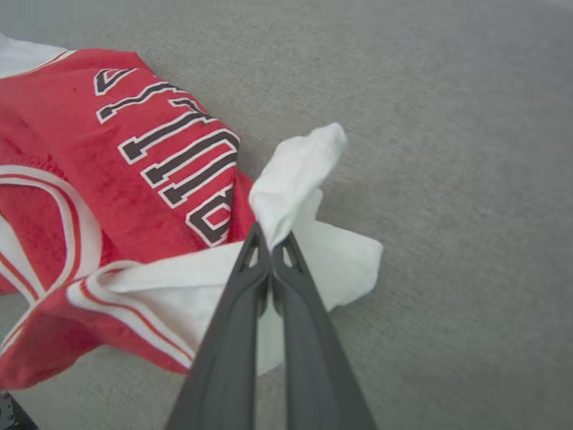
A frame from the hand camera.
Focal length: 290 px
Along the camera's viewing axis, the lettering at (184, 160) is 16.3 centimeters out.
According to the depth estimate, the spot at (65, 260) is 15.3 centimeters from the camera.
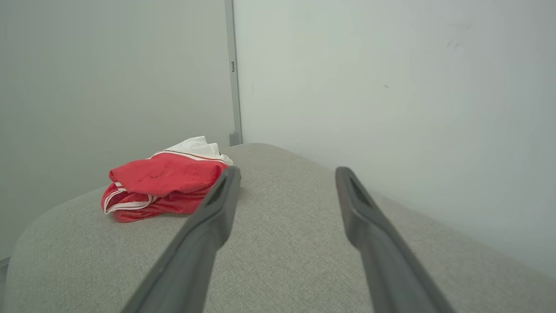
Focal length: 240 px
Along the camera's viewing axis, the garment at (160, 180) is 33.6 centimeters out.
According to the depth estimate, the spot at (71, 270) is 28.8 centimeters from the camera.
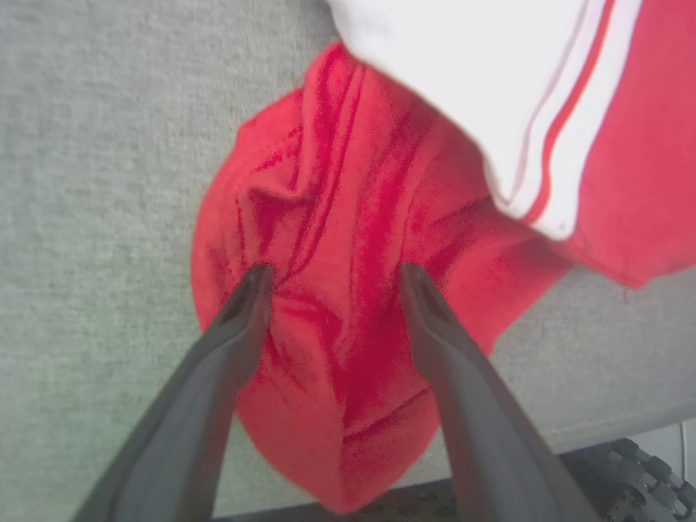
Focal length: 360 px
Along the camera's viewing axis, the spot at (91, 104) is 9.5 centimeters out.
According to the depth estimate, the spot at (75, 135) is 9.4 centimeters from the camera.
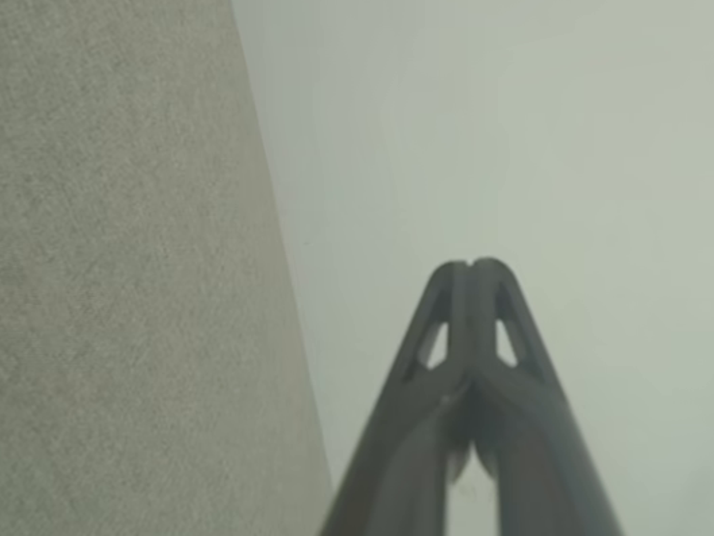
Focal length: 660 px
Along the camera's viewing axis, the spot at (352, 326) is 77.6 centimeters out.
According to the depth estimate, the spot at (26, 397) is 21.9 centimeters from the camera.
